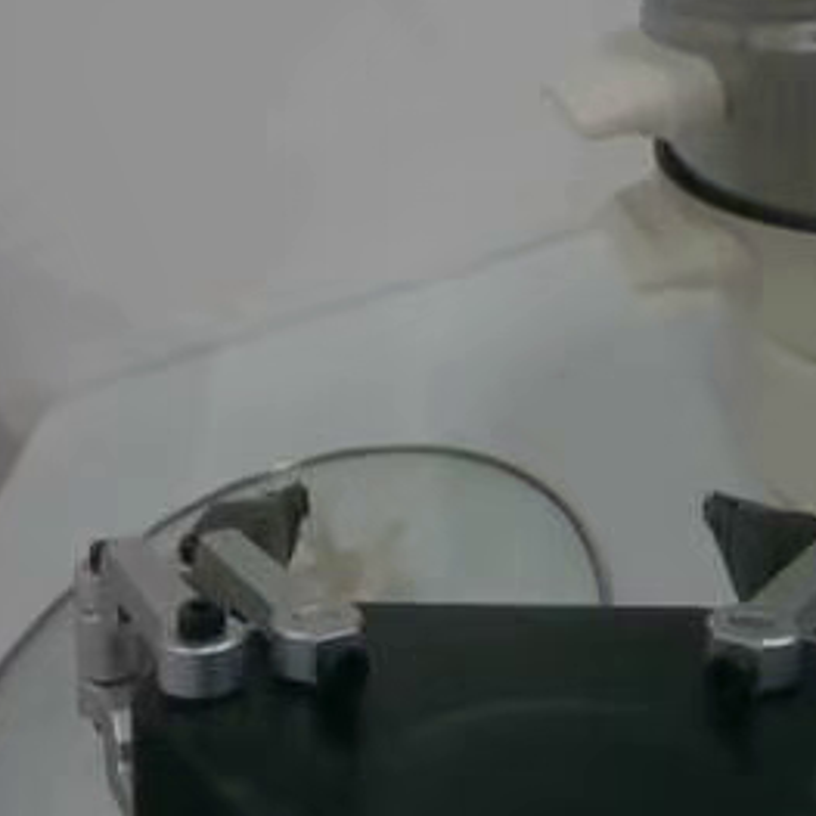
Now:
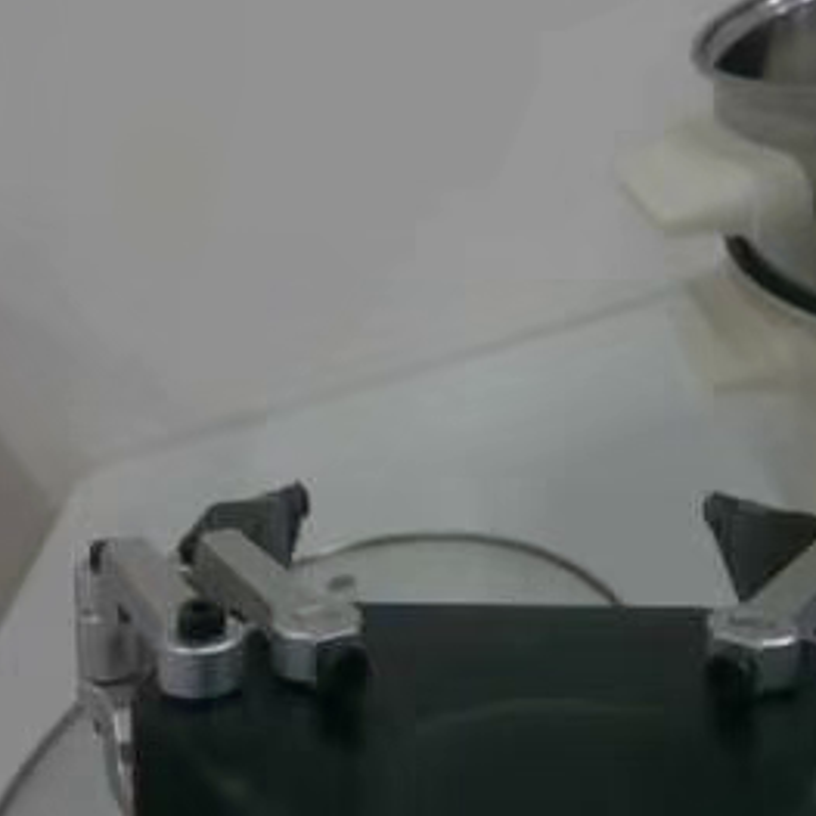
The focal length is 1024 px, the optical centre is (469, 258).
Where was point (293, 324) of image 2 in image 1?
[250, 254]
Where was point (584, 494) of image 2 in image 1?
[532, 407]
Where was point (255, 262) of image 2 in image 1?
[211, 193]
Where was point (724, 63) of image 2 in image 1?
out of view
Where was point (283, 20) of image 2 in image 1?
out of view
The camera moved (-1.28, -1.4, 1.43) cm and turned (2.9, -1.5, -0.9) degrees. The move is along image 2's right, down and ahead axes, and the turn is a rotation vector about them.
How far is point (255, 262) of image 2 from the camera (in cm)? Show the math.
Match in image 1: (211, 193)
Lens distortion: small
Without the rotation = (211, 193) rotated by (-2.9, 1.5, 0.9) degrees = (240, 241)
Disparity in y = 241 - 262 = -21 px
Pixels from centre = 241 - 258 = -17 px
Depth = (focal length * move down - pixels from centre * move ahead) / disparity = (1024 * (-1.4) - (-17) * 1.43) / (-21) = (-1433.6 - (-24.31)) / (-21) = -1409.29 / (-21) = 67.1 cm
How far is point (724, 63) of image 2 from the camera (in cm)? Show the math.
Match in image 1: out of view, so can't triangulate
Depth ~ 37.8 cm
